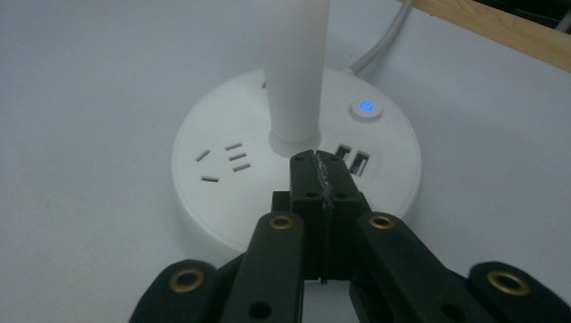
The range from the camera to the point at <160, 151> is 17.2 cm.
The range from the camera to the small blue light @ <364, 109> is 14.3 cm.
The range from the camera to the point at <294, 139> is 12.1 cm.
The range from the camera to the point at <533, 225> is 14.0 cm.
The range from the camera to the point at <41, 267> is 13.4 cm.
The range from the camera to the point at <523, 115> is 18.3 cm.
